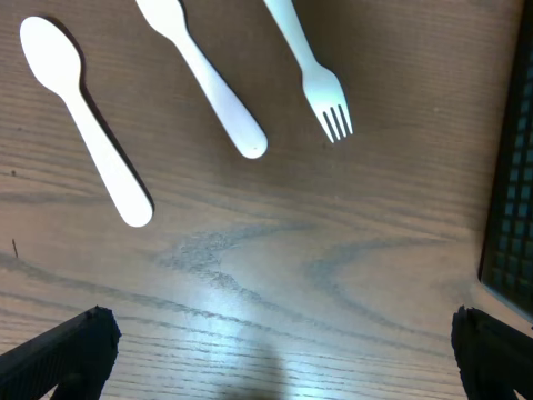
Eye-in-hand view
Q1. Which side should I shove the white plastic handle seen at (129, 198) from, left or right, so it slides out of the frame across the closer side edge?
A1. right

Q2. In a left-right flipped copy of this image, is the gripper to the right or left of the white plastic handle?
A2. left

